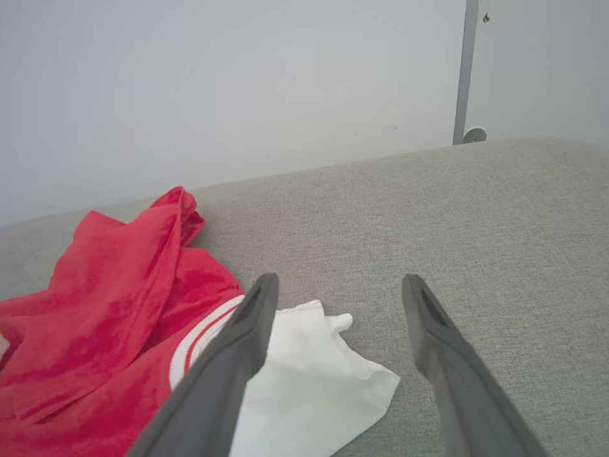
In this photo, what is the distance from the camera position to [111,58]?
45.3 centimetres

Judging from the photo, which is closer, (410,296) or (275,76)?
(410,296)

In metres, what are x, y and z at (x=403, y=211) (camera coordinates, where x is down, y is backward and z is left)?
(-0.015, -0.282, -0.092)

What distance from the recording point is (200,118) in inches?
19.80

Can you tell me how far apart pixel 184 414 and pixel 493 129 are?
0.621m

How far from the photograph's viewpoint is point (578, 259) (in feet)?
0.686

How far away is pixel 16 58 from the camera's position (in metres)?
0.451

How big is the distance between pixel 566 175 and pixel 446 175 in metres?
0.116

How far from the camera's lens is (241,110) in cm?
49.4

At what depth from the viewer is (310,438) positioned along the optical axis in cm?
16.5

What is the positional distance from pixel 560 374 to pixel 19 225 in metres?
0.617

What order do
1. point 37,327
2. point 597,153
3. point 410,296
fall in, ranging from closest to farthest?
point 410,296, point 37,327, point 597,153

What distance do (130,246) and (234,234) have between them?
91 mm

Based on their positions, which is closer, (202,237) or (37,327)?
(37,327)

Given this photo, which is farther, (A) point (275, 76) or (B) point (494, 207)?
(A) point (275, 76)

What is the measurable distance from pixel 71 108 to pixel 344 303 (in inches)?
20.60

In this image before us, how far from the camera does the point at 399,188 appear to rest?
311mm

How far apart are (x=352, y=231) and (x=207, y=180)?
14.64 inches

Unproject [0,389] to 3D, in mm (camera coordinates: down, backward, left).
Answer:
(98, -199, 185)

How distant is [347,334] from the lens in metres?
0.208

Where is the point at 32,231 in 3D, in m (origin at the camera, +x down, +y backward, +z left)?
(0.004, -0.428, 0.349)

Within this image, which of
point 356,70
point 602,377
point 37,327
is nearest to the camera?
point 602,377

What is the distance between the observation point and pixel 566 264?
0.682 feet
